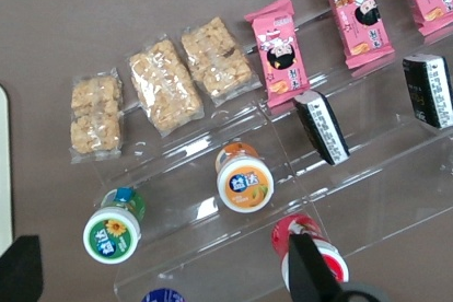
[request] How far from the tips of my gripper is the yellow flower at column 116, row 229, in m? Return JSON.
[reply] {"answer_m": 0.283}
